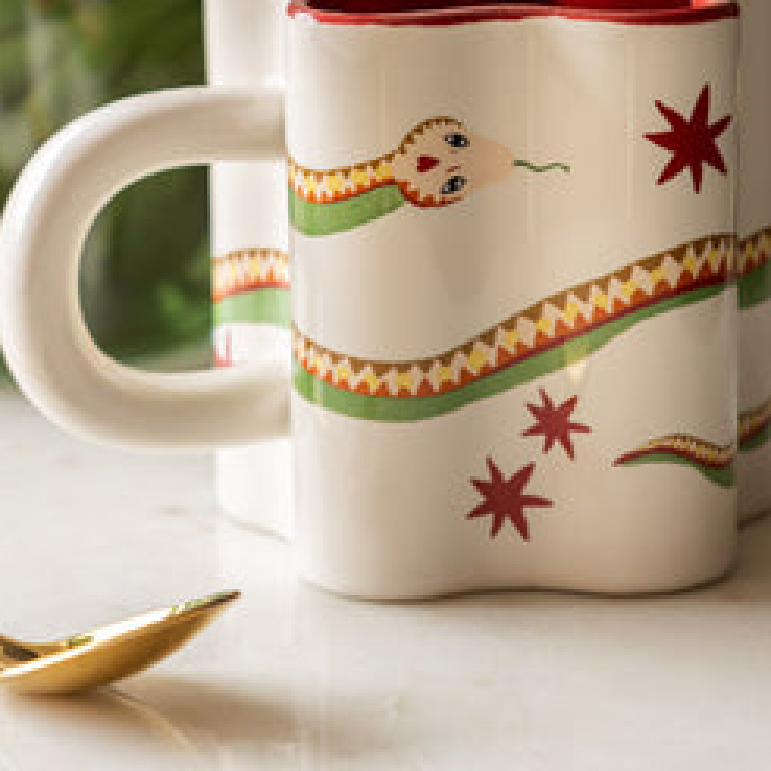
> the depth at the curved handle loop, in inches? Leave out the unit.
21.7
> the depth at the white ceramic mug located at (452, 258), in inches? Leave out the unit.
21.7
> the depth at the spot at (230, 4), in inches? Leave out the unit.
22.7
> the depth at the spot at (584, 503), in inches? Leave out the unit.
22.0
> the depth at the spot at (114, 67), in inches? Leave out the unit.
26.4
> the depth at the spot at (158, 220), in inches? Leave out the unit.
26.7
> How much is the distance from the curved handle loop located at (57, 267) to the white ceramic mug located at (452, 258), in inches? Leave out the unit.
2.4
